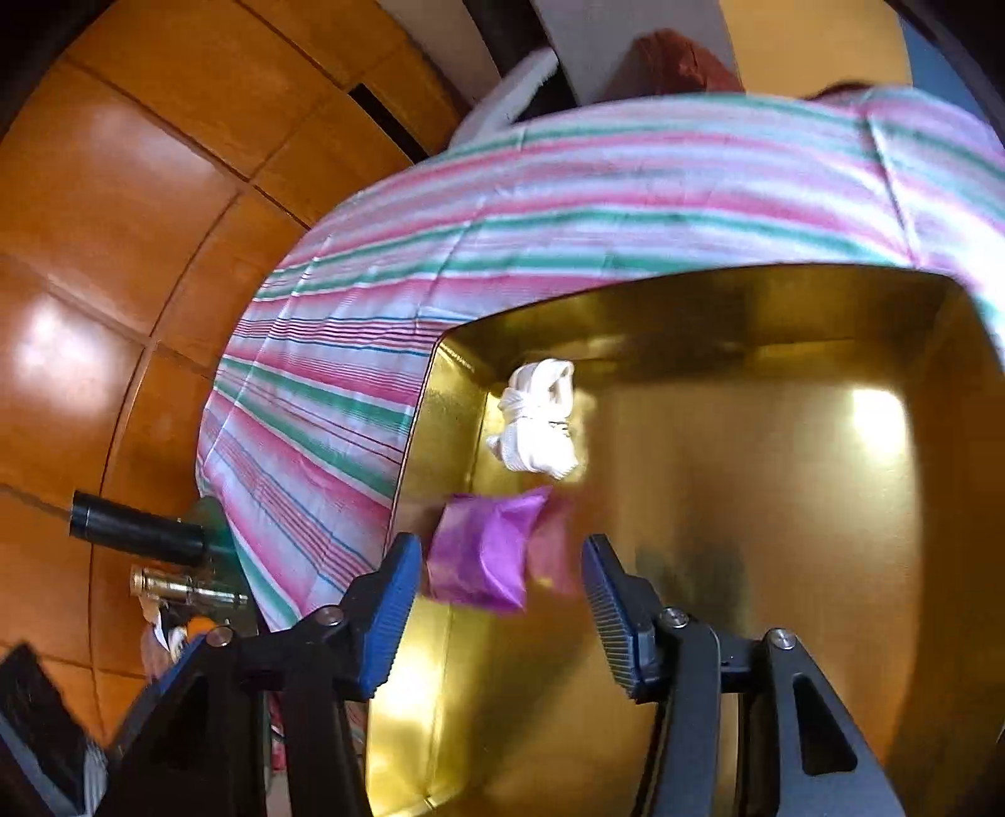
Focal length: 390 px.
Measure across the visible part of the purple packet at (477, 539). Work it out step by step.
Real size ≈ 4.2 cm
Edge pixels: (436, 531), (525, 550)
Apparent size = sqrt((525 - 436)^2 + (550 - 531)^2) = 91 px
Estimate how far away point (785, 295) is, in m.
0.122
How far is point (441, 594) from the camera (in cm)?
16.8
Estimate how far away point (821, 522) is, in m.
0.119
